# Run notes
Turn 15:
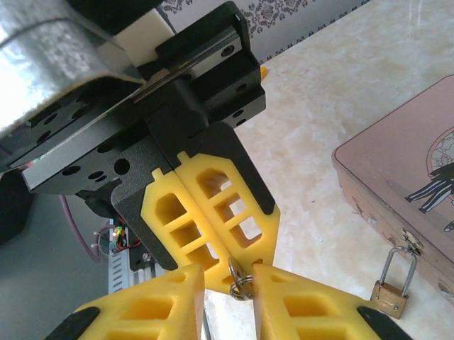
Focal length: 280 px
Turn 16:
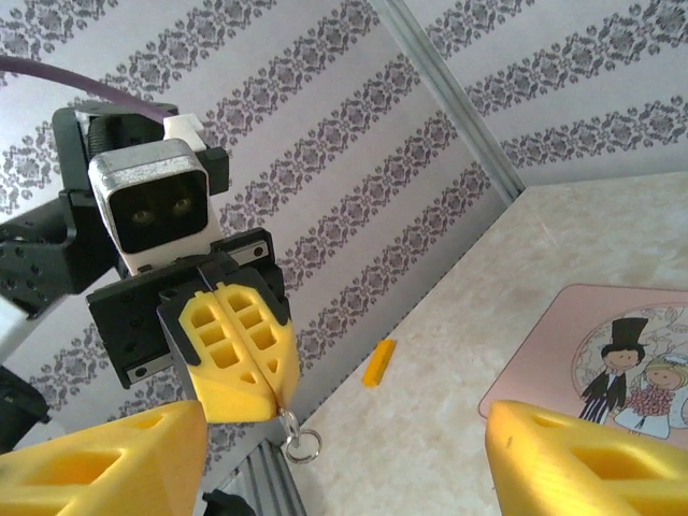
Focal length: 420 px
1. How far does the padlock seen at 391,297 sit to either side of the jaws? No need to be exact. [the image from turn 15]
Looks like 16 cm to the right.
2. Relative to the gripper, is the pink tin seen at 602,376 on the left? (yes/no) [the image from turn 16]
No
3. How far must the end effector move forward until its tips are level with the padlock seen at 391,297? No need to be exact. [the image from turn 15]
About 12 cm.
